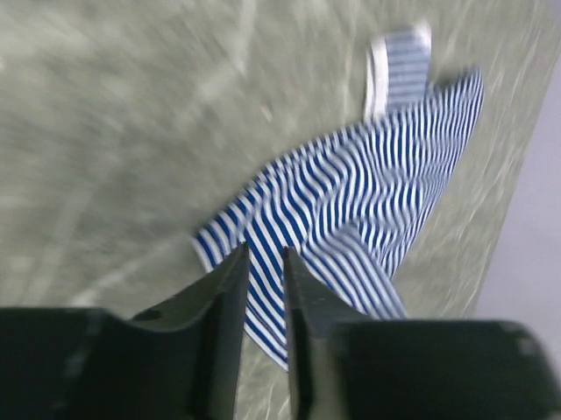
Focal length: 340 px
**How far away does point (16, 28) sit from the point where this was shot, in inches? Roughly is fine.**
7 inches or so.

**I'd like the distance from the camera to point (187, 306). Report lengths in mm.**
Estimated at 81 millimetres.

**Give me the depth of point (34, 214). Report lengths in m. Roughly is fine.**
About 0.19 metres from the camera.

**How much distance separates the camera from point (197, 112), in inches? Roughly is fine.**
It's roughly 9 inches from the lens.

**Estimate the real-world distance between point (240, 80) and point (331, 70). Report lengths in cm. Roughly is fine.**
Around 9 centimetres, point to point.

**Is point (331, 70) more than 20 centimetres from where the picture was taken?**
Yes.

